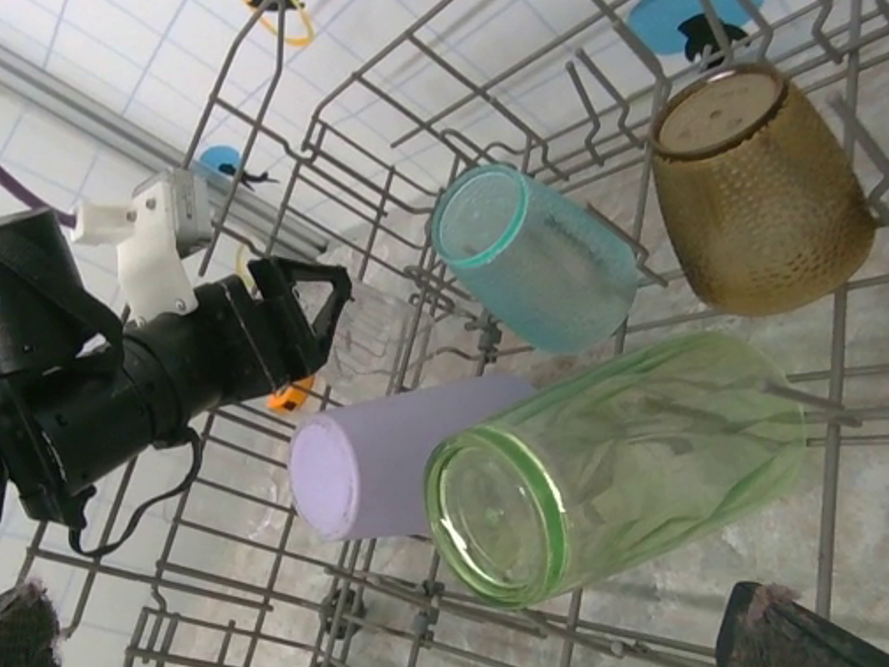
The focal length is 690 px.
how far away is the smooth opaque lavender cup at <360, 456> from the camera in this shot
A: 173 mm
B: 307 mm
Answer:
B
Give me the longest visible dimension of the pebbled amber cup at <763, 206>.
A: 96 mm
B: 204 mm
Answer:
A
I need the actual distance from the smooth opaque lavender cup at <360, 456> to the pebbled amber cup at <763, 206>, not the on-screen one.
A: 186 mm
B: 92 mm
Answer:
A
